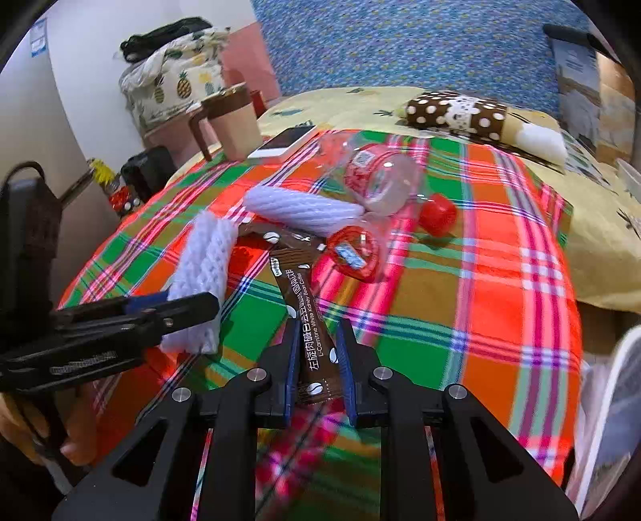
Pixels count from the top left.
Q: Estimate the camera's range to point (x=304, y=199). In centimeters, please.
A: Around 20.0 cm
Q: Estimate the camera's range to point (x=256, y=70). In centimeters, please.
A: Around 115.0 cm
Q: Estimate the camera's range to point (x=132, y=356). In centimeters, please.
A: Around 7.9 cm
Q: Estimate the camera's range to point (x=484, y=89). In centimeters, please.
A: Around 76.0 cm
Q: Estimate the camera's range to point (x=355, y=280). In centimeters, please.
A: Around 17.2 cm
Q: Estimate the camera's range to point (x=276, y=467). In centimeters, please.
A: Around 9.6 cm
